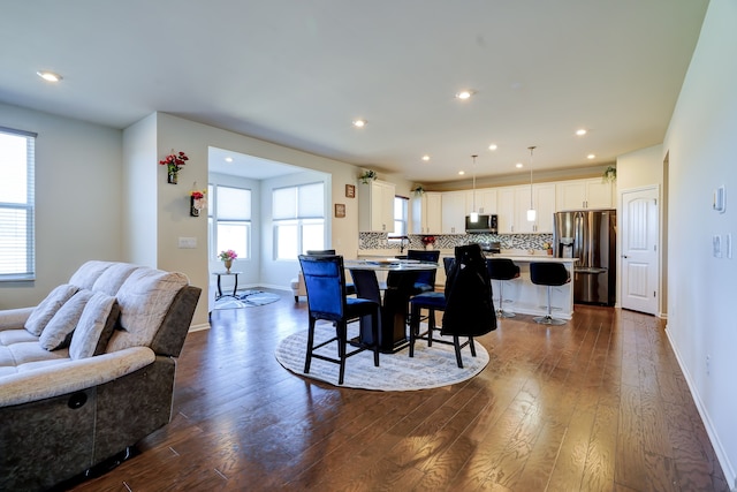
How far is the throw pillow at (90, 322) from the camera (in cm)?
197.4
